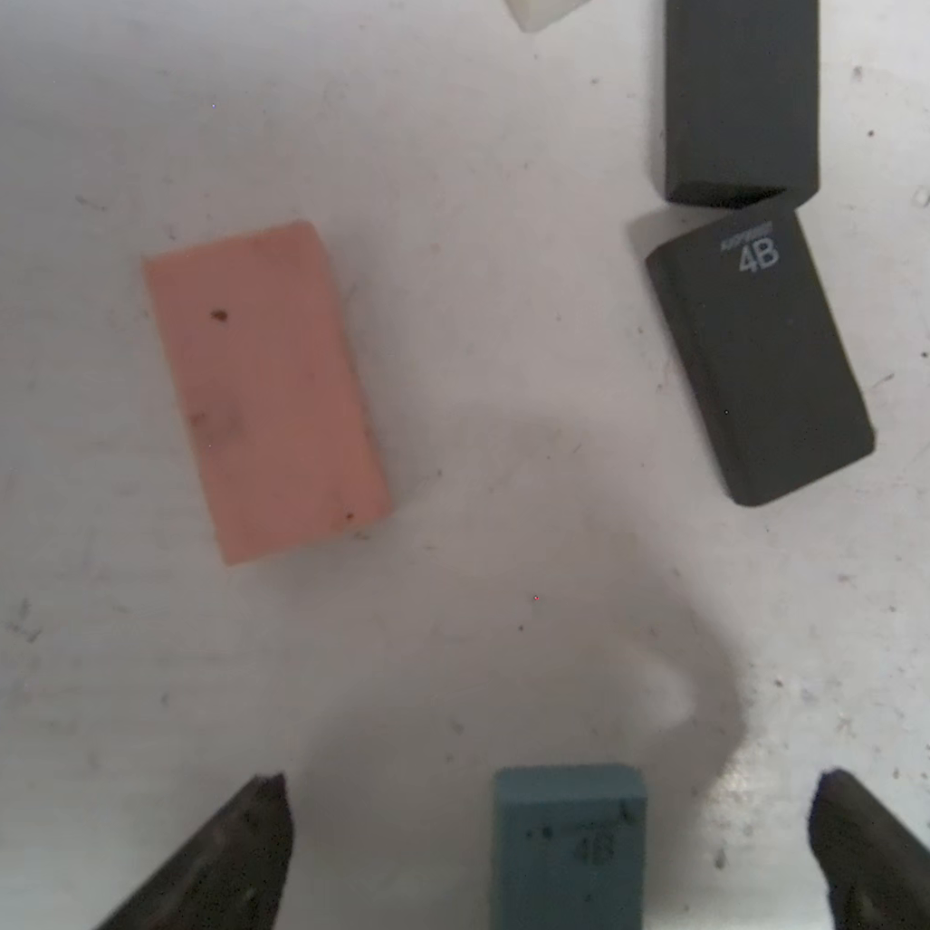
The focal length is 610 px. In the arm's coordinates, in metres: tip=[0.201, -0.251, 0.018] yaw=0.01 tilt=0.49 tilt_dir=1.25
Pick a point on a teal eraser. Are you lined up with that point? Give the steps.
Teal eraser: pixel (566, 886)
Where the gripper would land: (542, 798)
Offset right in the picture ≈ 0.004 m
Offset up in the picture ≈ -0.013 m
Picture right, in the arm's axes = (cos(yaw), sin(yaw)) = (cos(0.01), sin(0.01)) = (1.000, 0.010)
Picture up, in the arm's axes = (-sin(yaw), cos(yaw)) = (-0.010, 1.000)
Move = offset right · picture right + offset up · picture up = 0.004 · (1.000, 0.010) + (-0.013) · (-0.010, 1.000) = (0.004, -0.013) m
Goal = tip + move = (0.201, -0.251) + (0.004, -0.013) = (0.205, -0.264) m
Distance to move = √(0.004² + (-0.013)²) = 0.014 m
Lined up (within 0.02 m)? 0.014 < 0.02, so yes
